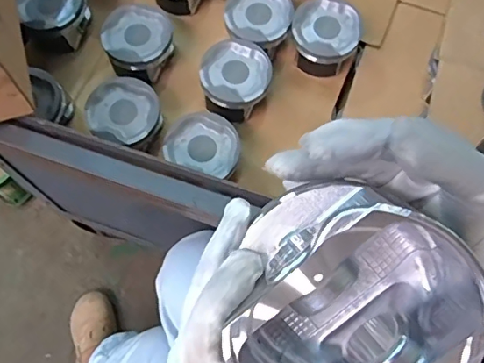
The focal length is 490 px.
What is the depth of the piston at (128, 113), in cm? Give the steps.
Opposite edges: (84, 114), (162, 114)
Actual size ≈ 9.9 cm
Apparent size = 162 - 84 = 78 px
Distance = focal length × actual size / apparent size = 490 × 9.9 / 78 = 62.2 cm
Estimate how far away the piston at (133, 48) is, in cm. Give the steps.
Opposite edges: (146, 4), (146, 82)
Actual size ≈ 10.5 cm
Apparent size = 82 - 4 = 78 px
Distance = focal length × actual size / apparent size = 490 × 10.5 / 78 = 66.0 cm
